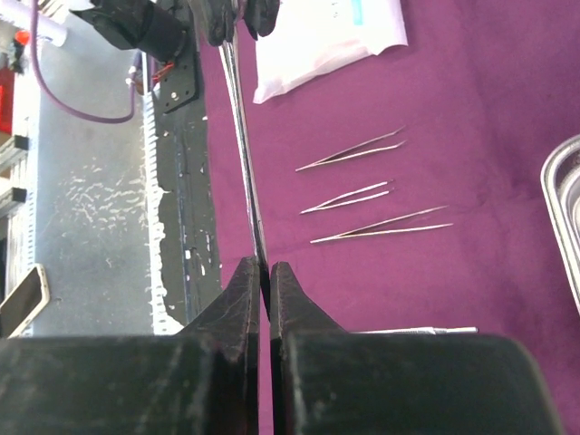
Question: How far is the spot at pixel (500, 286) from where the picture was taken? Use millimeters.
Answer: About 298 millimeters

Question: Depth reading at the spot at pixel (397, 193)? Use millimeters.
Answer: About 352 millimeters

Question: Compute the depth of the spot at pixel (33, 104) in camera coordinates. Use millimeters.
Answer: About 815 millimeters

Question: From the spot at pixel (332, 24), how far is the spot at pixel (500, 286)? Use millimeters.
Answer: About 271 millimeters

